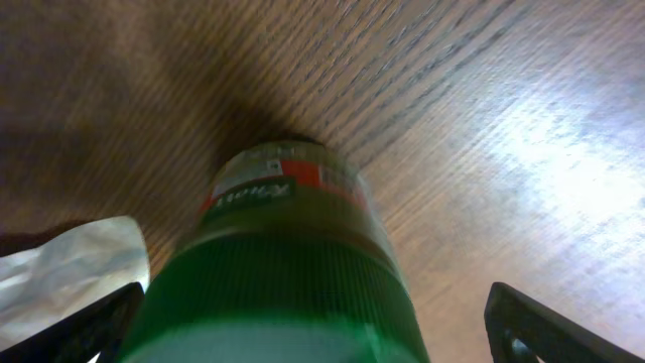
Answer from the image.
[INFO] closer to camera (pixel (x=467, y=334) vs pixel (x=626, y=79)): pixel (x=626, y=79)
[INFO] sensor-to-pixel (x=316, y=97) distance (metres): 0.119
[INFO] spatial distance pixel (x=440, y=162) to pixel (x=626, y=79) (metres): 0.072
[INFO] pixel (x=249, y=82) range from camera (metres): 0.116
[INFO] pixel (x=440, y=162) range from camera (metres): 0.132
